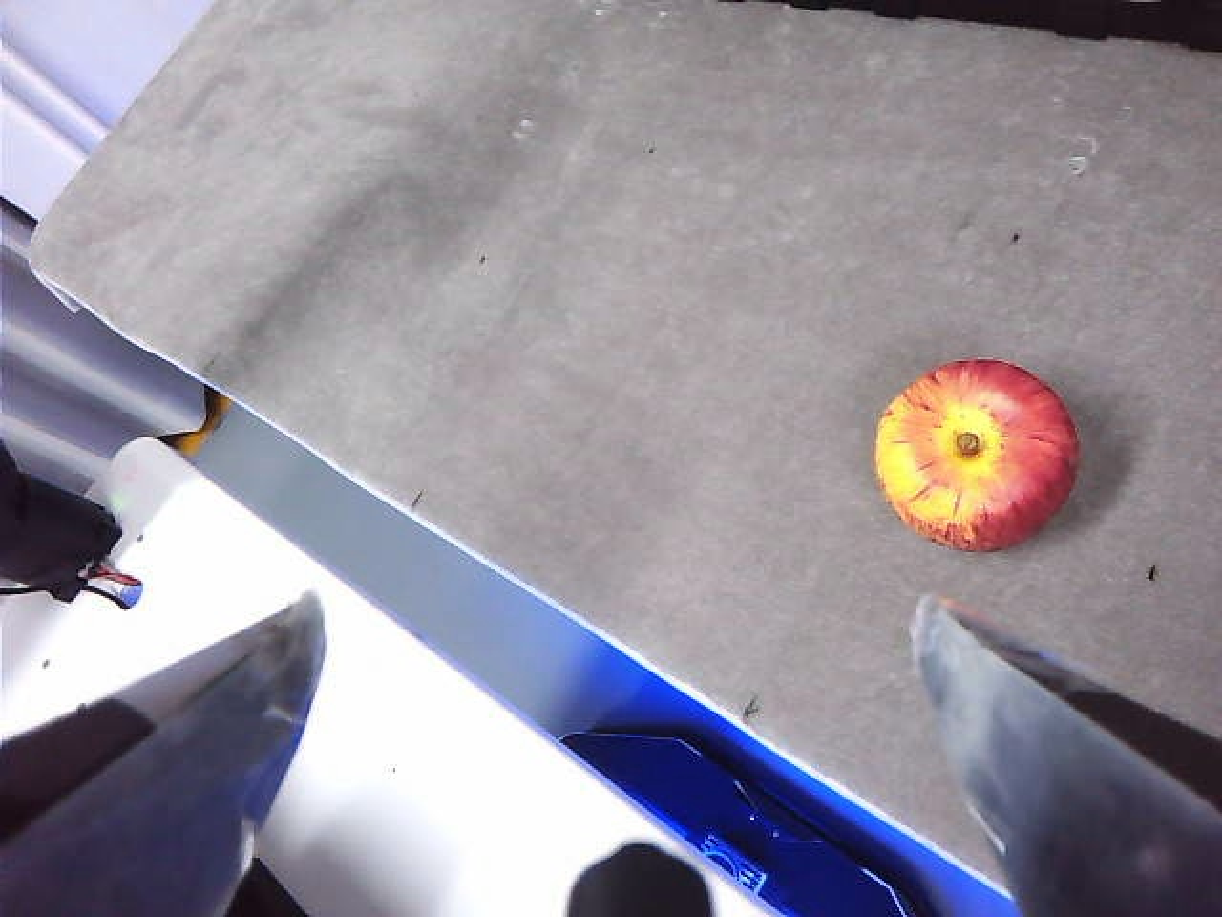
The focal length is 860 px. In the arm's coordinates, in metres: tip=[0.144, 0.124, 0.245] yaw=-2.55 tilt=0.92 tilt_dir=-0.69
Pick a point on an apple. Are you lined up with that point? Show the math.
Apple: at (978, 440)
Spot straight below the gripper: (835, 805)
Gap right in the picture ≈ 0.071 m
Gap up in the picture ≈ 0.113 m
Picture right, in the arm's axes = (cos(yaw), sin(yaw)) = (cos(-2.55), sin(-2.55)) = (-0.830, -0.558)
Picture up, in the arm's axes = (-sin(yaw), cos(yaw)) = (0.558, -0.830)
Move = gap right × picture right + gap up × picture up = 0.071 × (-0.830, -0.558) + 0.113 × (0.558, -0.830) = (0.004, -0.133) m
Target = tip + move = (0.144, 0.124) + (0.004, -0.133) = (0.148, -0.009) m
Distance to move = √(0.004² + (-0.133)²) = 0.133 m
Lined up (within 0.02 m)? 0.133 ≥ 0.02, so no
